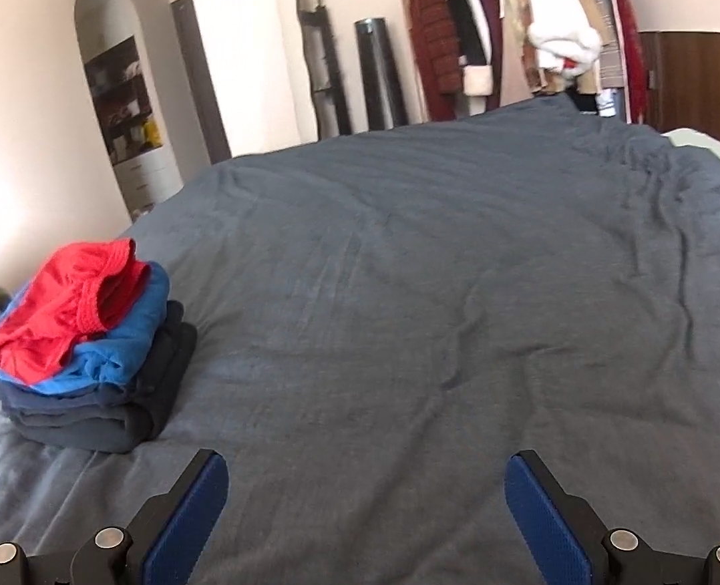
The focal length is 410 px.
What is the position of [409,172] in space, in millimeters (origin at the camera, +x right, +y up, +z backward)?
(108, 270, -894)

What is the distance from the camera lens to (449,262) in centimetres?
50.7

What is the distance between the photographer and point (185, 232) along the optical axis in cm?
85.9

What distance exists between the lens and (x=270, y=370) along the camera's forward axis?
0.39 m

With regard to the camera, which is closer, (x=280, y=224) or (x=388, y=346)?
(x=388, y=346)

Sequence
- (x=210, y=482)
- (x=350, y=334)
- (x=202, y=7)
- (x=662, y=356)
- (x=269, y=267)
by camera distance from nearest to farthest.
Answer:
(x=210, y=482)
(x=662, y=356)
(x=350, y=334)
(x=269, y=267)
(x=202, y=7)

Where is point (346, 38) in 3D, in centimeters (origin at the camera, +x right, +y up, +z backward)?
(-6.3, 117.8, -164.4)

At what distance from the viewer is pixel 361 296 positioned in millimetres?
474

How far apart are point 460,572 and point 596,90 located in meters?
1.66

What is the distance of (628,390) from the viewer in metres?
0.28

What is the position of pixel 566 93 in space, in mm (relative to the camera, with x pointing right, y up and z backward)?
(795, 803, -1340)

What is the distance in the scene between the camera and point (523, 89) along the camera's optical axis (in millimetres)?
1349

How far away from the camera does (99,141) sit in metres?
2.21

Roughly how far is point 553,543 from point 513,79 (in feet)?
5.32

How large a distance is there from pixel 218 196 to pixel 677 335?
109.4 centimetres

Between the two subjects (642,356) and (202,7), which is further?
(202,7)

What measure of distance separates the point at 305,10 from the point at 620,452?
2011 mm

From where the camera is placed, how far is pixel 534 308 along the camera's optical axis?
1.306 ft

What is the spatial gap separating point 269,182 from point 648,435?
103.9 cm

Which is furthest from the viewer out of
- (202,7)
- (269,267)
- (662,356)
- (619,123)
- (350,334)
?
(202,7)

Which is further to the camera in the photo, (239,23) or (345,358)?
(239,23)

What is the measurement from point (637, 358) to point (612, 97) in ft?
4.80

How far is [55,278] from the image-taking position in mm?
372
